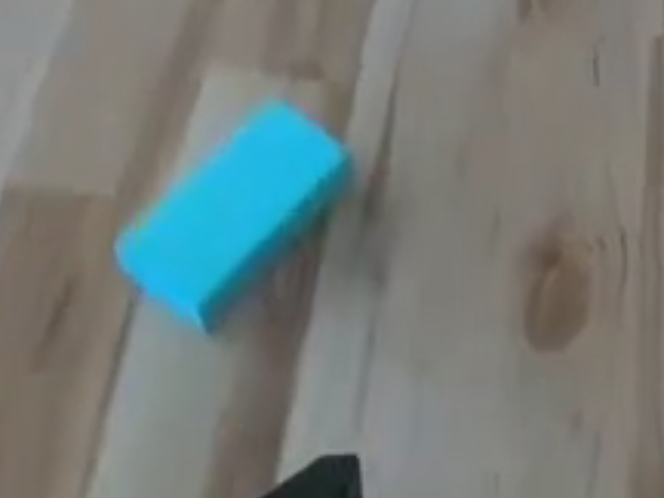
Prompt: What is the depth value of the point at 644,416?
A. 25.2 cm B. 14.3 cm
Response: A

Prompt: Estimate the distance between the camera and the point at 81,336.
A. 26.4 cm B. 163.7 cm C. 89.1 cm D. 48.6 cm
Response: A

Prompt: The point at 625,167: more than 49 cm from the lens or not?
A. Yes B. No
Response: B

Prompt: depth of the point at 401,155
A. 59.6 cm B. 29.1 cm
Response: B

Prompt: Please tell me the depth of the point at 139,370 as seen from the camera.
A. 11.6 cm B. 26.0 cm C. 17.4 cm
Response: B

